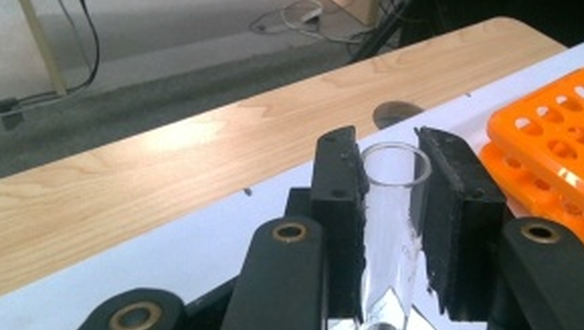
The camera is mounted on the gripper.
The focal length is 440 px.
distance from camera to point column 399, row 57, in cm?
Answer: 41.7
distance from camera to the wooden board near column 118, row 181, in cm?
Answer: 29.8
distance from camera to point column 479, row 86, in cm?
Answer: 38.7
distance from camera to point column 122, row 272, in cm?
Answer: 22.8
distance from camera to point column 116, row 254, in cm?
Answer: 23.5
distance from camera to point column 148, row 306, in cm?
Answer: 6.3
